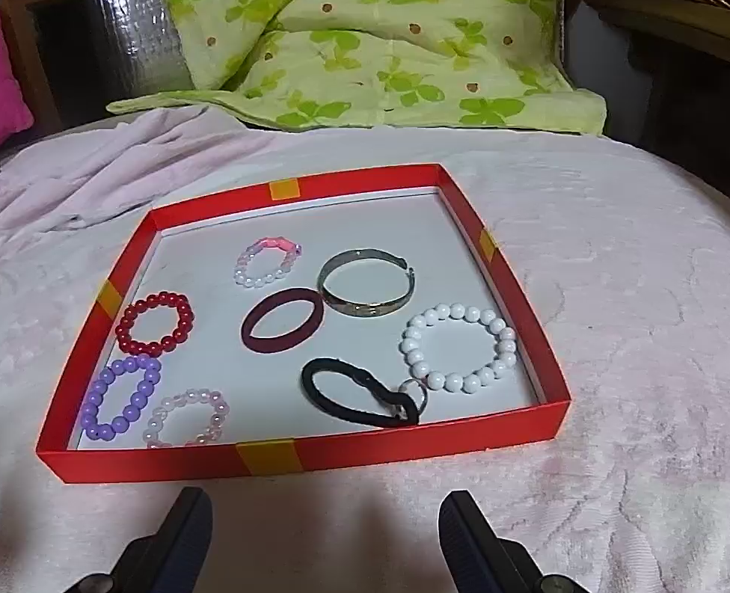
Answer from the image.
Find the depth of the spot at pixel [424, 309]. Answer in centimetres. 28.4 cm
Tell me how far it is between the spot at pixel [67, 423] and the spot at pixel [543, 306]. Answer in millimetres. 302 mm
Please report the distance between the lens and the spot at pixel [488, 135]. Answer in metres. 0.575 m
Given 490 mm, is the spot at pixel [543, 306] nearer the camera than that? yes
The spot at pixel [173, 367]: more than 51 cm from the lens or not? no
